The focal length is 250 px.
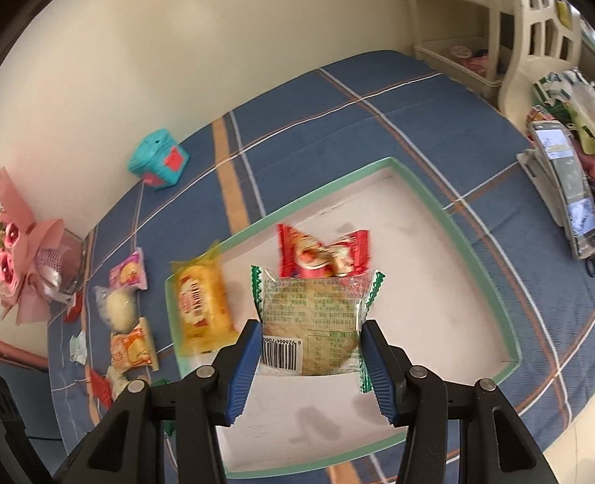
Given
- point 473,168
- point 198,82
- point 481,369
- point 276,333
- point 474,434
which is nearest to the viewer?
point 474,434

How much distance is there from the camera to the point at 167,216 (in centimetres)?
35.3

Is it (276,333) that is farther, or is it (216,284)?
(216,284)

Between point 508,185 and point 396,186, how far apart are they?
5.66 inches

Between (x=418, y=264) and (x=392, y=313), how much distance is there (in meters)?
0.05

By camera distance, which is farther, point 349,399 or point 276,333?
point 349,399

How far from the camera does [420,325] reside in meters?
0.18

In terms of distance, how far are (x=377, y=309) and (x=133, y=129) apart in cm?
52.4

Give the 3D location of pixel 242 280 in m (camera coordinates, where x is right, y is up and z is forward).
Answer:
(-0.059, -0.040, 0.256)

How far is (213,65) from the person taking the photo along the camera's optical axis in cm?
34.8

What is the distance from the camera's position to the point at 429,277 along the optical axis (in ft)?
0.64

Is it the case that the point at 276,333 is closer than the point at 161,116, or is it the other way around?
the point at 276,333

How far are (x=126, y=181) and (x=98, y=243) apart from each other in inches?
6.24

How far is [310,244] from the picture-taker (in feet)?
0.62

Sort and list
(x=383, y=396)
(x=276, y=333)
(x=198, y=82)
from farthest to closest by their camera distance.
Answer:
1. (x=198, y=82)
2. (x=276, y=333)
3. (x=383, y=396)

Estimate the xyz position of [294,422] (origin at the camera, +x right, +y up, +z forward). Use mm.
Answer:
(-5, -161, 177)

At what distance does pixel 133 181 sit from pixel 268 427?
1.788 feet

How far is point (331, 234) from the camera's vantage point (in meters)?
0.24

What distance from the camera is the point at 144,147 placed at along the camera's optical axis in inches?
13.17

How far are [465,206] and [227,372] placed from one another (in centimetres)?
25.4

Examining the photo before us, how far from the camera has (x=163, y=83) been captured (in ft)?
1.09

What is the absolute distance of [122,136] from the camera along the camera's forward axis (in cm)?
37.2

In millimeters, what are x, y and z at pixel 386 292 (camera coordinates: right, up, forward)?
(79, -44, 202)
